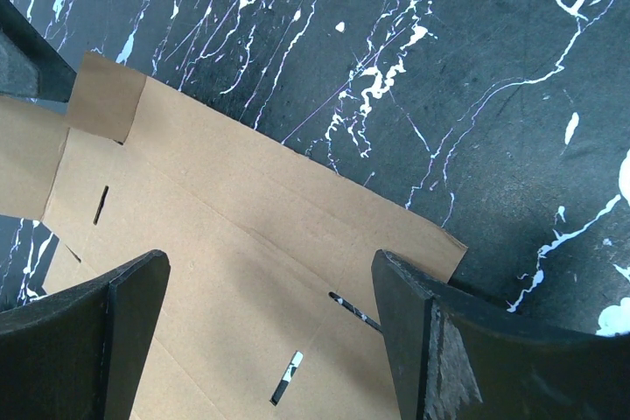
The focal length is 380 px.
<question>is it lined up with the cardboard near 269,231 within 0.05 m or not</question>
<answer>Yes</answer>
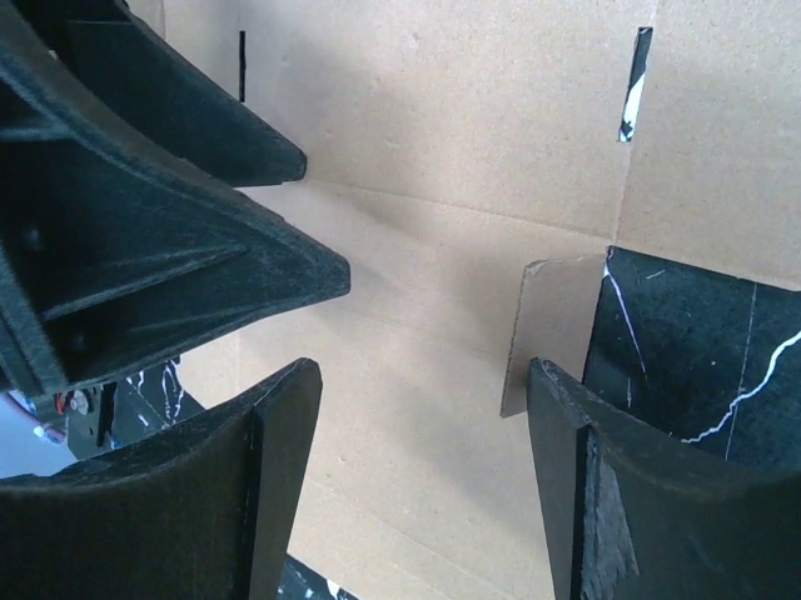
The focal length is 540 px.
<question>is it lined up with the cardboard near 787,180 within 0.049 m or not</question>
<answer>No</answer>
